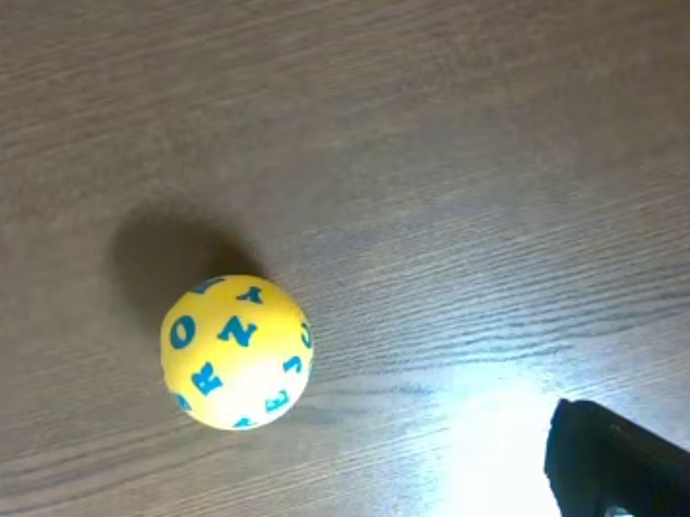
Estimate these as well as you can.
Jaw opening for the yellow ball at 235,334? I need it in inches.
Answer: 2.4 inches, roughly.
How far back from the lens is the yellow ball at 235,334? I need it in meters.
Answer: Roughly 0.247 meters.
